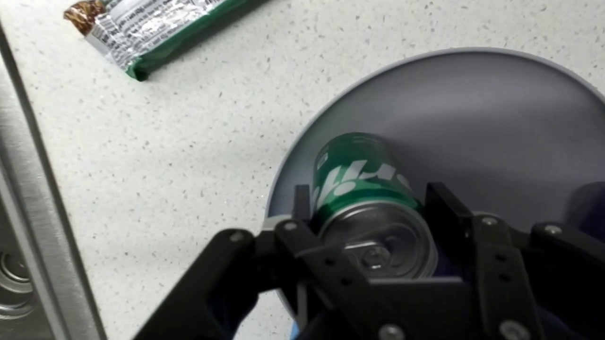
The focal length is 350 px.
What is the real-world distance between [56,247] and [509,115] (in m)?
0.355

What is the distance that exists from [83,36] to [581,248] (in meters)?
0.281

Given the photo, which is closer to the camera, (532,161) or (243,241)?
(243,241)

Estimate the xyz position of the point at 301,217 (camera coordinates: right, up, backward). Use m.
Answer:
(-0.001, -0.018, -0.134)

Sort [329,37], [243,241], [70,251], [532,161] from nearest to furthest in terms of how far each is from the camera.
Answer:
[243,241]
[329,37]
[532,161]
[70,251]

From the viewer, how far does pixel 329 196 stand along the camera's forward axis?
163 mm

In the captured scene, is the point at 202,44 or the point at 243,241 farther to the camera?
the point at 202,44

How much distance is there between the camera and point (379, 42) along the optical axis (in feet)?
0.733

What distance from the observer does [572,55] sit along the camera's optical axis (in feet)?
0.735

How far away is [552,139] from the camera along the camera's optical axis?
0.240 m

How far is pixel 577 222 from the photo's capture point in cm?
25.3

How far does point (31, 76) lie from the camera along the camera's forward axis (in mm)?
234

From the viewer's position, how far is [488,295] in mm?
82

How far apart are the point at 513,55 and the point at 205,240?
0.833 feet

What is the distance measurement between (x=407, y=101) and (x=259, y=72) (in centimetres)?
10.1

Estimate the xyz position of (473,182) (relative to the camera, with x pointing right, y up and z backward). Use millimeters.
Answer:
(123, -9, -252)

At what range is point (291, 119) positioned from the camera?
241mm

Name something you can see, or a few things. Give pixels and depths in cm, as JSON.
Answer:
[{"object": "can", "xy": [362, 174], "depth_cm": 16.8}]
